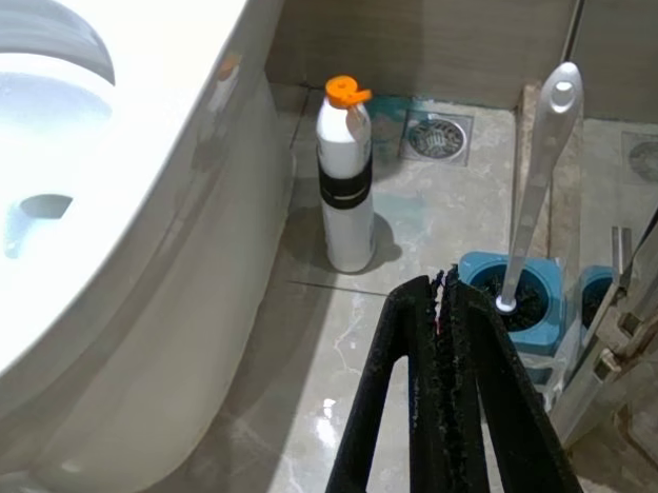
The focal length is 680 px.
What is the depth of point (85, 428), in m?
0.549
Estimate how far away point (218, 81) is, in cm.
48.6
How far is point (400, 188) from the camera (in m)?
0.932
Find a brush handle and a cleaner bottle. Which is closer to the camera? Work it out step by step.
Brush handle: pixel (559, 97), depth ≈ 41.1 cm
Cleaner bottle: pixel (344, 120), depth ≈ 66.7 cm
Comparison: 41.1 < 66.7
Answer: brush handle
